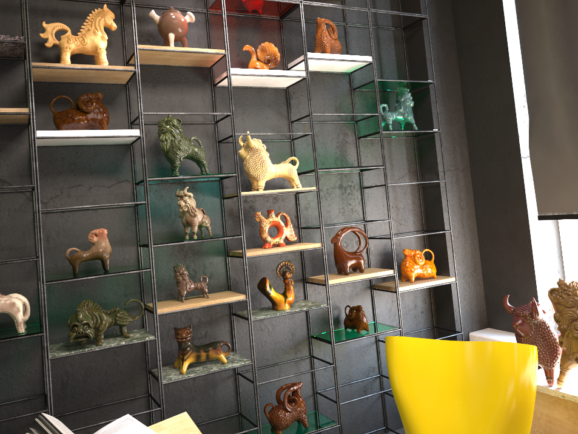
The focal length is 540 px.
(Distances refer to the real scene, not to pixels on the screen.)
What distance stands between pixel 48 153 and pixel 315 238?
64.4 inches

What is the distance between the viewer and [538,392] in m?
2.78

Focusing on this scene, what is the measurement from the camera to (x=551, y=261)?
3.51 metres

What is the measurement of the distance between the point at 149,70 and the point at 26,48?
0.69 metres

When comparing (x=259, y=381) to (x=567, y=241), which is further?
(x=567, y=241)

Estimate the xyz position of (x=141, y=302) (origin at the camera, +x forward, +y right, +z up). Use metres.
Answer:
(2.78, -0.76, -0.44)

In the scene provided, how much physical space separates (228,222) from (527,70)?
2.09 metres

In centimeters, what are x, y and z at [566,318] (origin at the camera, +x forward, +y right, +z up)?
(252, 128, -46)

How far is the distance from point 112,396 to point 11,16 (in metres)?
2.02

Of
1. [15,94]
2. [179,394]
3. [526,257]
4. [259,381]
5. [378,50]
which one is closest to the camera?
[15,94]

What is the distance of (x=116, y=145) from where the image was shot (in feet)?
9.46

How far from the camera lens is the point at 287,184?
3353mm

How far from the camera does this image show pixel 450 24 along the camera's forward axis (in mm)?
3792

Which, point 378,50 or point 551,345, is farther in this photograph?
point 378,50

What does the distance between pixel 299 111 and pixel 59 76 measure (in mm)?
1443

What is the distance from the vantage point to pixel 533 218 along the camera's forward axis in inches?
136

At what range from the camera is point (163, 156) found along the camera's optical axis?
300 centimetres

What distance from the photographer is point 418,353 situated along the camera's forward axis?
7.97 ft

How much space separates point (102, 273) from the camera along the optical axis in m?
2.62

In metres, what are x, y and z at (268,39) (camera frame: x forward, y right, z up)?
(3.32, -0.13, 1.12)

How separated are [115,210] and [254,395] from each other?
4.04 ft

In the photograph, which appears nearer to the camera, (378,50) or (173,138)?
(173,138)

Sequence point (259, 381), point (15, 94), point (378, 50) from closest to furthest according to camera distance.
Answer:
1. point (15, 94)
2. point (259, 381)
3. point (378, 50)
